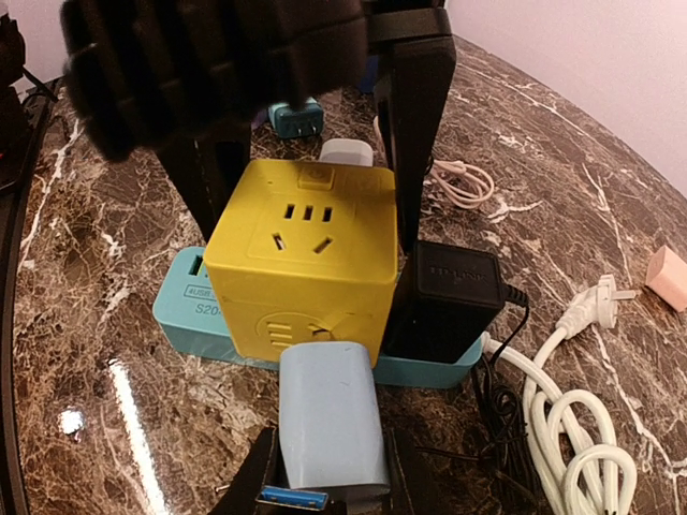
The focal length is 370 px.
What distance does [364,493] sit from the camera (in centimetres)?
7.5

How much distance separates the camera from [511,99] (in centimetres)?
41.9

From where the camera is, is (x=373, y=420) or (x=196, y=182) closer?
(x=373, y=420)

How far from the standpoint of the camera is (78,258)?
213mm

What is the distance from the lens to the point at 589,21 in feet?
1.273

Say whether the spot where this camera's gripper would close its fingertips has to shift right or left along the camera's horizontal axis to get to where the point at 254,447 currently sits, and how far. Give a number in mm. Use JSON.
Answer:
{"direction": "left", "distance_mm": 19}

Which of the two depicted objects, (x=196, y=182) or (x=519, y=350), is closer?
(x=196, y=182)

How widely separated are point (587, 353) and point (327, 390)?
195mm

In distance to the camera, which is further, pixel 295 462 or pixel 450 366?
pixel 450 366

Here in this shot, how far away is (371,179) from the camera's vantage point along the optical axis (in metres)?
0.131

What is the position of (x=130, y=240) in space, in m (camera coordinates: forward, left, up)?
(0.226, 0.139, 0.012)

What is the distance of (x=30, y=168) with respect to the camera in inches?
10.83

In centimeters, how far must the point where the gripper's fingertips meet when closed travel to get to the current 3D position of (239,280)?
5.5

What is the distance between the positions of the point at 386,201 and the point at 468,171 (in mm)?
206

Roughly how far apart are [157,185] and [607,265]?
0.366 meters

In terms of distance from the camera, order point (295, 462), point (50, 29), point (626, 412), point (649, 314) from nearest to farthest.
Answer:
point (295, 462), point (626, 412), point (649, 314), point (50, 29)

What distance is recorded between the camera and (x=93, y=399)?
6.15 inches

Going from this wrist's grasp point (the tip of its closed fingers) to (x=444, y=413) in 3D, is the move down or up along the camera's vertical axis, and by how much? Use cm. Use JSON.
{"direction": "down", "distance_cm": 2.6}

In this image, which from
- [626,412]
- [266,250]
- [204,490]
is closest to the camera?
[266,250]

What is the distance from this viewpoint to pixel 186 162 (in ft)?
0.356

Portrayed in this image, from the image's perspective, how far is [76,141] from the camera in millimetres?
306

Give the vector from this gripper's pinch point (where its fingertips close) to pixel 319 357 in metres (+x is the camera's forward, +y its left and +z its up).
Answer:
(0.003, 0.004, 0.025)

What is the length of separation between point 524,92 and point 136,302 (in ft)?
1.756

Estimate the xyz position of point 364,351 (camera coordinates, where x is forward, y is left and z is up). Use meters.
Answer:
(0.102, -0.009, -0.026)

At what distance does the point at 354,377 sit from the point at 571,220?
27.5 centimetres

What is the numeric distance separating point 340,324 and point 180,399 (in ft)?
0.336

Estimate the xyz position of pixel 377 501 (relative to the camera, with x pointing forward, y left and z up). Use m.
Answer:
(0.081, -0.011, -0.063)
